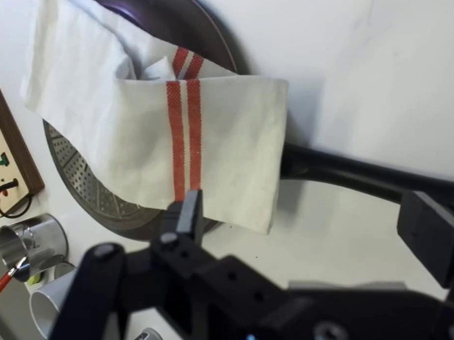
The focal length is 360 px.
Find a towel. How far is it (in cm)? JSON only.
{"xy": [234, 144], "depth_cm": 30.7}
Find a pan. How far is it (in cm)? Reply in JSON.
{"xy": [178, 24], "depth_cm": 35.3}
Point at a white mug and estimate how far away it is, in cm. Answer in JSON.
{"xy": [55, 295], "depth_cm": 47.2}
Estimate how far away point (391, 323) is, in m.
0.086
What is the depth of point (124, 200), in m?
0.387
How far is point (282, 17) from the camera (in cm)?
31.8
